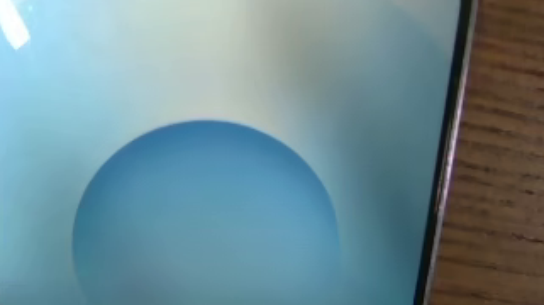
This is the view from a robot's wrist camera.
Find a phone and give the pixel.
209,192

